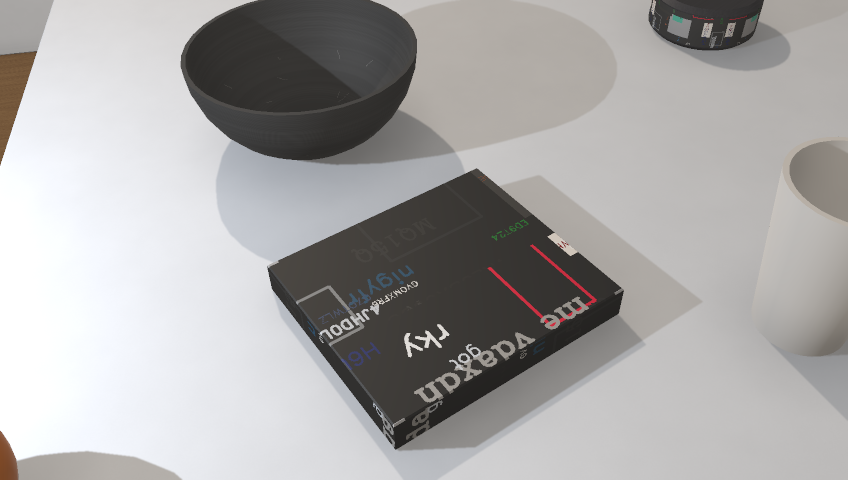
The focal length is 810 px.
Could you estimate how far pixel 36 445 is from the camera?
15.30 inches

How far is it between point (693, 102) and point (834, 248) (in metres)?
0.251

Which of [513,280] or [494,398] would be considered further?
[513,280]

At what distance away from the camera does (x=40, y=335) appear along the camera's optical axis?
43.8 centimetres

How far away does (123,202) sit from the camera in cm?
51.8

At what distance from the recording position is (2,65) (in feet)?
6.849

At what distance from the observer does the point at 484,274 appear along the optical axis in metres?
0.437

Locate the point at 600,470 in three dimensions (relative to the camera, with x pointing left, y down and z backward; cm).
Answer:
(-8.2, 10.7, -37.3)

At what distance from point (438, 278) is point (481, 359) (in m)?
0.059

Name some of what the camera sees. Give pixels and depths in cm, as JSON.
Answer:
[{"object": "box", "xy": [441, 301], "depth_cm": 42.3}]

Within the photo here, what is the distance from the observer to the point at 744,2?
0.622 meters

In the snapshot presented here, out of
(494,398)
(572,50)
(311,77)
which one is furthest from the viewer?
(572,50)

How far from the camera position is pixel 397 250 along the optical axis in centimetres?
45.2

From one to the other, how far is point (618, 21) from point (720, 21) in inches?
3.46

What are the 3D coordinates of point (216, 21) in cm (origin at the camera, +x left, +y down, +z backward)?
(14.4, -15.1, -55.8)

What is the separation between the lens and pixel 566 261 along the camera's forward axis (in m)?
0.443

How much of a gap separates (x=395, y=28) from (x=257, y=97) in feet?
0.367

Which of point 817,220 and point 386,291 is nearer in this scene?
point 817,220
